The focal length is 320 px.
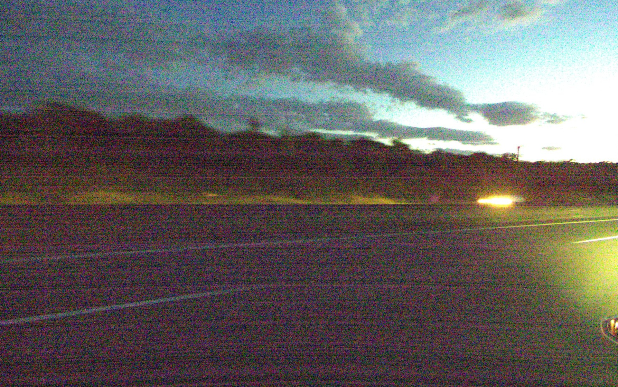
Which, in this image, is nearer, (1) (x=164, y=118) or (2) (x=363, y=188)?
(1) (x=164, y=118)

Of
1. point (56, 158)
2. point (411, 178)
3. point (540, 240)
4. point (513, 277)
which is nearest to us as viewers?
point (513, 277)

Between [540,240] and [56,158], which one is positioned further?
[56,158]

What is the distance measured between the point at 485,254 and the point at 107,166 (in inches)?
1230

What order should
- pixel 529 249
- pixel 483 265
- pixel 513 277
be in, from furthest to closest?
pixel 529 249 > pixel 483 265 > pixel 513 277

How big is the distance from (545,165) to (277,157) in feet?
235

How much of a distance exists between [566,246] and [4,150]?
35690 millimetres

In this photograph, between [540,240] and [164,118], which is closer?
[540,240]

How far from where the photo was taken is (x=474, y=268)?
6.46 m

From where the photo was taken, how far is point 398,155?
5103 centimetres

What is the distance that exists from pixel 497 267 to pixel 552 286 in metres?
1.28

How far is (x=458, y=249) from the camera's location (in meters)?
8.59

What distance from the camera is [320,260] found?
6814 mm

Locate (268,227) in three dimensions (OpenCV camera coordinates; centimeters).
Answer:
(-143, 100, 1055)

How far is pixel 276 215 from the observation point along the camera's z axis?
10.8 m

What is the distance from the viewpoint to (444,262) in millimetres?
6937

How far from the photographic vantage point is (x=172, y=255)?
6935 millimetres

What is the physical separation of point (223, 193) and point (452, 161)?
139ft

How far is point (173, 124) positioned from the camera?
34.2 meters

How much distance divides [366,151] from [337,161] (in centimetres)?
745

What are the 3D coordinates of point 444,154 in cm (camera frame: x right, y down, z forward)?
(2339, -690, 5554)

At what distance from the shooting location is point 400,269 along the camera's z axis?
6.16m

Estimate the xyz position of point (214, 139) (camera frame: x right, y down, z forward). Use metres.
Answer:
(-10.73, -5.93, 34.99)
